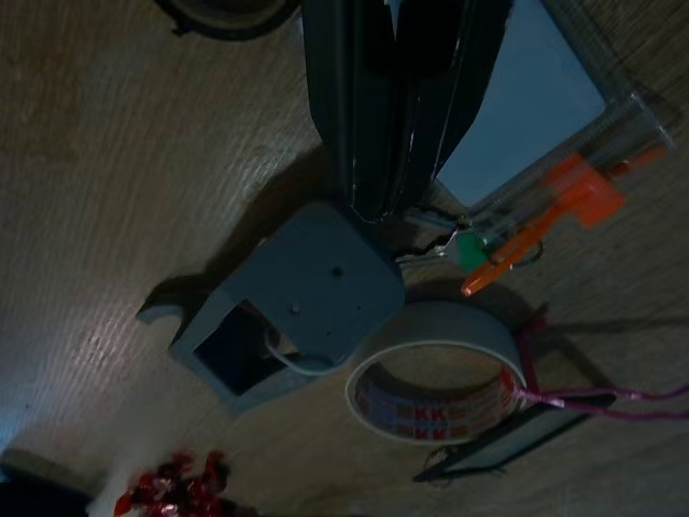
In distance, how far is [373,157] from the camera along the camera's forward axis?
7.4 cm

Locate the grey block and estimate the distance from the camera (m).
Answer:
(303, 292), 0.172 m

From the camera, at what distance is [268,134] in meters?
0.163

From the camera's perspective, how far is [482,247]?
0.177m

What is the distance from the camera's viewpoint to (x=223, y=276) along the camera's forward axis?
0.700 ft

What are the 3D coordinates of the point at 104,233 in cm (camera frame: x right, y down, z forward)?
(-11.5, -1.5, 20.6)

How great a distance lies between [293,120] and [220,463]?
1.009ft

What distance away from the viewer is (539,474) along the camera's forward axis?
313 mm

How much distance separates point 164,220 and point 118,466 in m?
0.299

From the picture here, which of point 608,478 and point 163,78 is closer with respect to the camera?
point 163,78

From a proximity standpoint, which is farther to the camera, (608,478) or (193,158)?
(608,478)

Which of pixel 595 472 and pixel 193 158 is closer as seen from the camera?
pixel 193 158

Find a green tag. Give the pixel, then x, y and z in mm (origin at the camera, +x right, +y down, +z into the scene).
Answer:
(470,251), at (53, -6, 179)

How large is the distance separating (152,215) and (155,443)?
0.775ft

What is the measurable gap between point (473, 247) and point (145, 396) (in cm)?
25.1

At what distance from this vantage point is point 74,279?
0.230m

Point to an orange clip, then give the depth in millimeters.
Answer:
(560,206), 159 millimeters

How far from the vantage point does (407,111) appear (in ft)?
0.224

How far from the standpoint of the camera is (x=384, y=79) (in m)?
0.065

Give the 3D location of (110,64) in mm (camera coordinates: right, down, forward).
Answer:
(-83, -72, 152)
